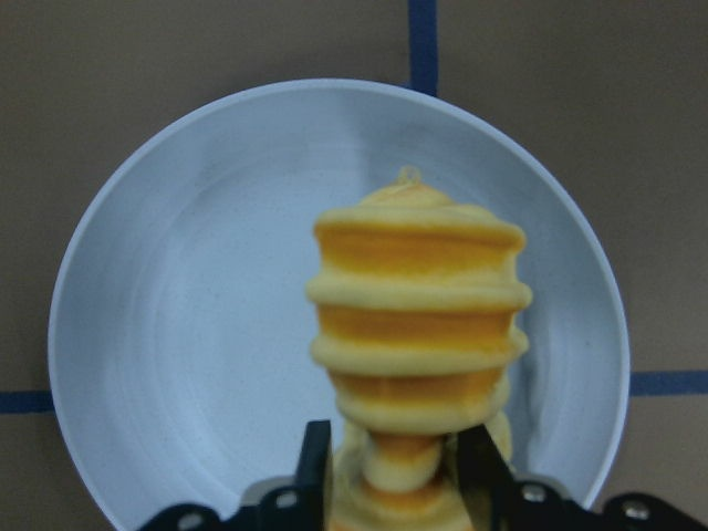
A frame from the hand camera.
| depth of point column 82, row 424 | 7.6in |
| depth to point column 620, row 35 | 7.0in |
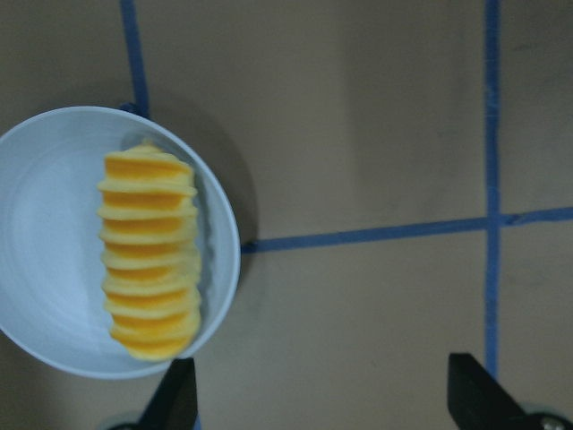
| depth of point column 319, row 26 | 11.1in |
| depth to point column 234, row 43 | 11.2in |
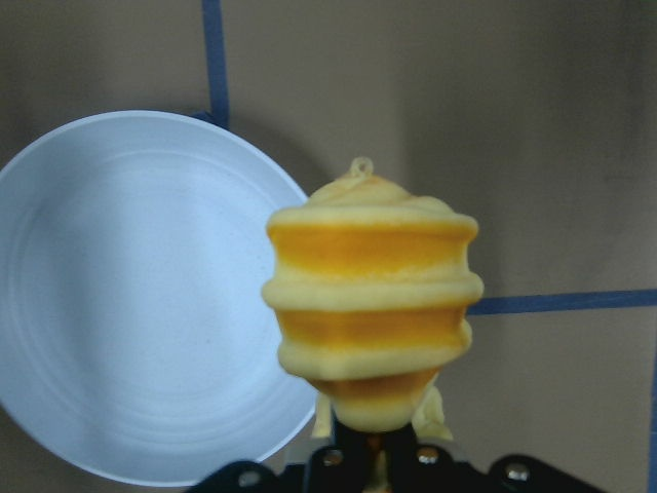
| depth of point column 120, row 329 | 10.7in |
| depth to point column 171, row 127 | 9.3in |
